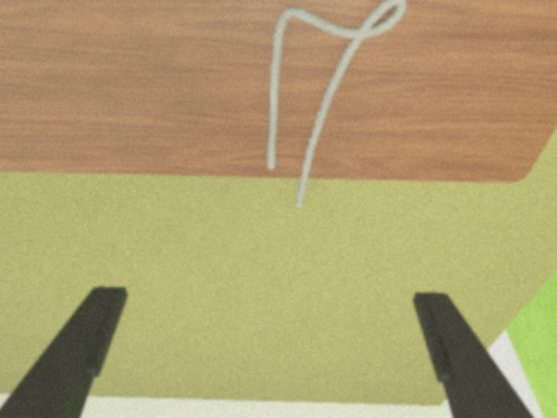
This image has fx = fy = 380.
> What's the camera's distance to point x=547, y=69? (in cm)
27.2
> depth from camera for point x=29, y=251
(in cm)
44.2
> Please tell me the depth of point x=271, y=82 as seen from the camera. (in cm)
27.9
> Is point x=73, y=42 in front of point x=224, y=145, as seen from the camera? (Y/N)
Y.
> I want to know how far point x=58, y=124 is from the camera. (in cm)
31.5
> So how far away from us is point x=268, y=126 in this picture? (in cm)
31.2
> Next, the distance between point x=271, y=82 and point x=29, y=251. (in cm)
35.5
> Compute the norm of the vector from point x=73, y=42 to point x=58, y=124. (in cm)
7.9
